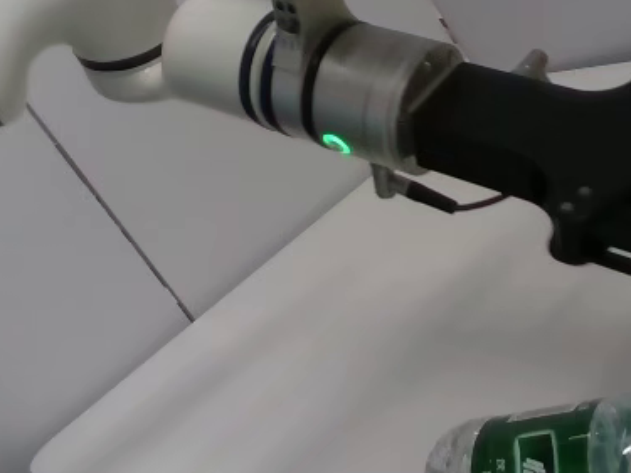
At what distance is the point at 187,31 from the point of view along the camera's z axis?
47.9cm

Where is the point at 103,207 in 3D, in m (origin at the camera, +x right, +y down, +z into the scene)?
(-0.196, -0.027, 0.953)

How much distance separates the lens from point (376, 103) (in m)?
0.420

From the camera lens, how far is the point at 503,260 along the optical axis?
69.9 centimetres

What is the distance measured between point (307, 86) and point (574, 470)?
0.623 ft

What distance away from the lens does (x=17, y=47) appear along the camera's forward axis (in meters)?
0.519

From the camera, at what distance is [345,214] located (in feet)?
3.252

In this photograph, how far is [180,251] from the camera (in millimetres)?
986

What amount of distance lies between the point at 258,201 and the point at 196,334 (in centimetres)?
14.8

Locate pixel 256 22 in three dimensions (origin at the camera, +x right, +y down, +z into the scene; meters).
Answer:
(-0.027, -0.097, 0.460)

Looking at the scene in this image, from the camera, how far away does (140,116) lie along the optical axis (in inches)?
37.76

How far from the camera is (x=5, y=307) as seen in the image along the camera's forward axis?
920 millimetres

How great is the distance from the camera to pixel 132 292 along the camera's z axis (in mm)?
969

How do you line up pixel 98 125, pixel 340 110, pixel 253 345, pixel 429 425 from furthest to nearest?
pixel 98 125
pixel 253 345
pixel 429 425
pixel 340 110

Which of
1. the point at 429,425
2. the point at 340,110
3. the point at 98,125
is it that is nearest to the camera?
the point at 340,110

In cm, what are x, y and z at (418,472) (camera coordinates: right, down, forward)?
(5.5, 12.4, 54.7)

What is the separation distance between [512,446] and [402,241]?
449 mm

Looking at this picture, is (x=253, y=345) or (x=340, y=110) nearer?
(x=340, y=110)

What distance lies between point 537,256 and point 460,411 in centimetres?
14.9

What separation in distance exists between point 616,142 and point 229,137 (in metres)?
0.646

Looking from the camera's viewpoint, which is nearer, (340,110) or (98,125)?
(340,110)

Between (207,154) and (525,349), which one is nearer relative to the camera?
(525,349)

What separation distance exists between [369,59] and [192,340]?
56.1 cm
